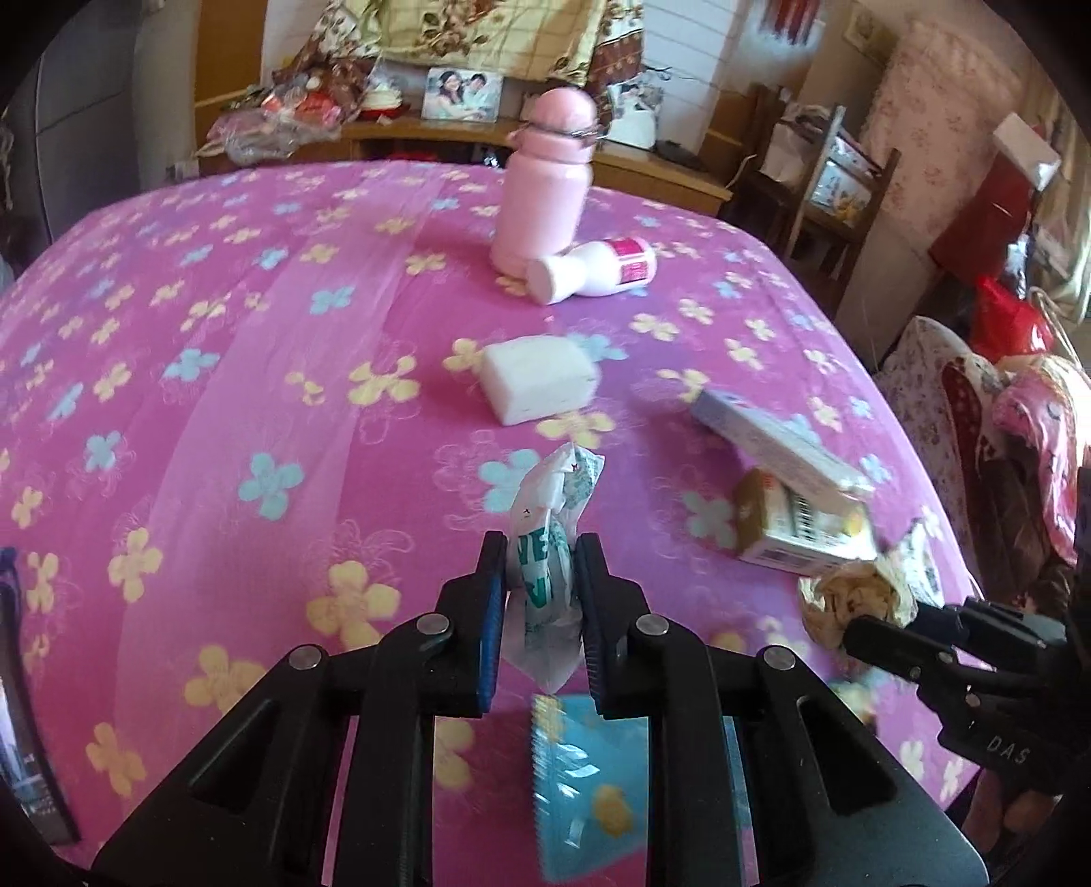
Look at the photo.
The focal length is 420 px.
> Tell me whether the white-and-green wrapper has to head closer to the camera or farther from the camera to reach the small white bottle.
farther
> Is the 13 centimetres opening of the gripper too small for the white foam block near [532, 376]? Write 1 for yes and 0 for no.
0
> To place the small white bottle at the white-and-green wrapper, would a person move it down or up in the picture?
down
> Would getting the white-and-green wrapper to the pink flask involve moving it closer to the camera or farther from the camera?
farther
> Which way does the white foam block near [532, 376] have to go in the picture to reach the white-and-green wrapper? Up or down?
down
